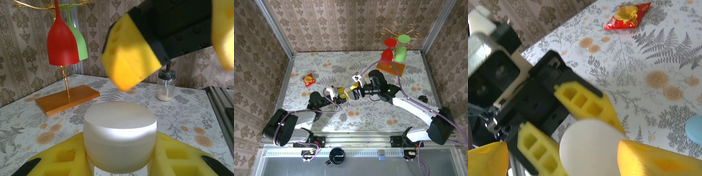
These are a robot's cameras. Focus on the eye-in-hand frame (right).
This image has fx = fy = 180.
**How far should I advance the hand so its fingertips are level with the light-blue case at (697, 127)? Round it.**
13 cm

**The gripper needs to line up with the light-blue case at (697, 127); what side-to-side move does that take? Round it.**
20 cm to the right

